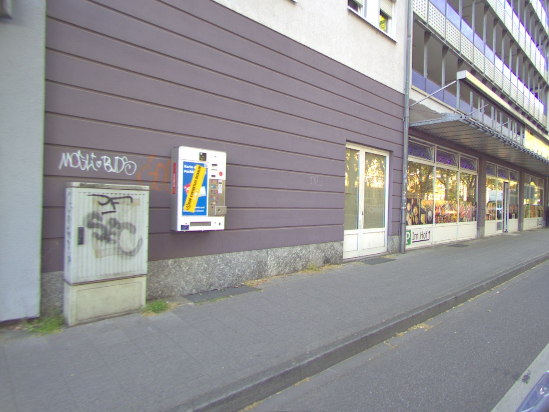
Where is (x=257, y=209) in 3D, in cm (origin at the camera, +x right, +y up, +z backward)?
(-26, -5, -538)

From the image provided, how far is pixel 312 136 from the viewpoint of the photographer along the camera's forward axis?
20.4 ft

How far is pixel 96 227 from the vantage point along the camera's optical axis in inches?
140

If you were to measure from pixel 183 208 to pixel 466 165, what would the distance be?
13486mm

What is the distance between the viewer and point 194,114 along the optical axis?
4634mm

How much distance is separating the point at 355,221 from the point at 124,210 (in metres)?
5.06

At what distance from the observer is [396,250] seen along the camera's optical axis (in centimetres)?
835

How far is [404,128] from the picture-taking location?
27.8 feet

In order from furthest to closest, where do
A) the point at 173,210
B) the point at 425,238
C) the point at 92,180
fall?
the point at 425,238, the point at 173,210, the point at 92,180

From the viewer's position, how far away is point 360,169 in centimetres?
749

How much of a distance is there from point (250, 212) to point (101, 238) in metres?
2.23

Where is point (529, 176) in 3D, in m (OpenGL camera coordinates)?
(14.39, 1.57, -18.77)

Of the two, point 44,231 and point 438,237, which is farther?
point 438,237

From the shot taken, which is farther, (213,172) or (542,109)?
(542,109)

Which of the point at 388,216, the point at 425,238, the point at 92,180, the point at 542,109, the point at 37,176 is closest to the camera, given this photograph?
the point at 37,176

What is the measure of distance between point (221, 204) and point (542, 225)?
74.4ft

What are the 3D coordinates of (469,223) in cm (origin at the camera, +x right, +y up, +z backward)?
(704, -61, -1209)

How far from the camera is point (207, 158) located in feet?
14.4

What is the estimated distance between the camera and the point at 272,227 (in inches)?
222

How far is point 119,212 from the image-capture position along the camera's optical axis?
371 centimetres

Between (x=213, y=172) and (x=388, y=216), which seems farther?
(x=388, y=216)

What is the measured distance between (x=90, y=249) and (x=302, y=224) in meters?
3.50

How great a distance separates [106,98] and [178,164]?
106cm
